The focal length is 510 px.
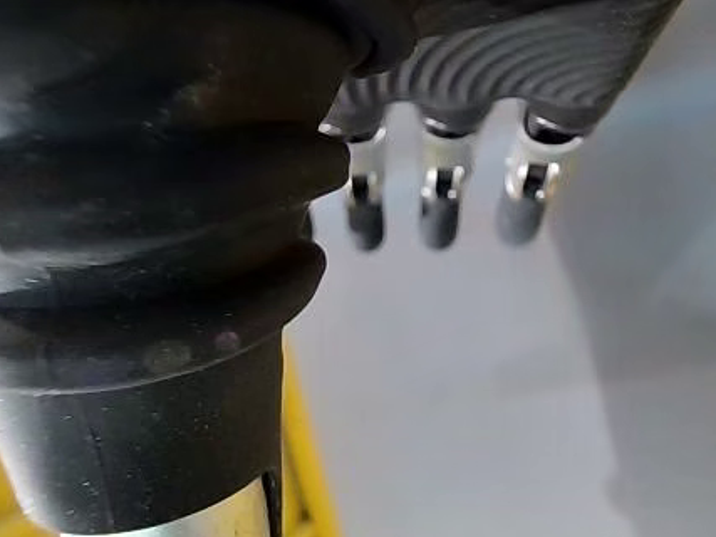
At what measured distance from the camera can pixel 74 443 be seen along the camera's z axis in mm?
72

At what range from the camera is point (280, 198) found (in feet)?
0.209

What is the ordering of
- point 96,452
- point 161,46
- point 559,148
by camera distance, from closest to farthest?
1. point 161,46
2. point 96,452
3. point 559,148

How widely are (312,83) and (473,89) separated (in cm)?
5.0

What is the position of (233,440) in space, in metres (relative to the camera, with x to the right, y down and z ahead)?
(-0.020, 0.027, 0.080)

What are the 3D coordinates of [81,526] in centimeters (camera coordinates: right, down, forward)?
(-4.2, 4.0, 7.7)

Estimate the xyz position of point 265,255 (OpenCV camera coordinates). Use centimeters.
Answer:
(-1.3, -0.2, 7.1)

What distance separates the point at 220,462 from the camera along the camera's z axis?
80 mm

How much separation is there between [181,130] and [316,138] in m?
0.018

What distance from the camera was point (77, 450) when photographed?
7.2 centimetres

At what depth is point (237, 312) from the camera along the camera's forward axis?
6.7cm

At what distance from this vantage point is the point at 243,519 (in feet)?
0.277

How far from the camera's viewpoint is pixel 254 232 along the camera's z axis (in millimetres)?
66

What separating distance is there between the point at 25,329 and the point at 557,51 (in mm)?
95

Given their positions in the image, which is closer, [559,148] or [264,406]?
[264,406]

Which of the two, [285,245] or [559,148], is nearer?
[285,245]

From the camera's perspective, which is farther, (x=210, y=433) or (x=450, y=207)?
(x=450, y=207)

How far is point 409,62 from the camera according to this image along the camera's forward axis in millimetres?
96

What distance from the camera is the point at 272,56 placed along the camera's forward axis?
0.059m

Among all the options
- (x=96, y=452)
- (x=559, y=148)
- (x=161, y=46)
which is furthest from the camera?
(x=559, y=148)

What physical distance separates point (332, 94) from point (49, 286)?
0.043 meters

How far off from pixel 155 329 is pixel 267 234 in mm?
19

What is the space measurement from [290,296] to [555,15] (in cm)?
6.3
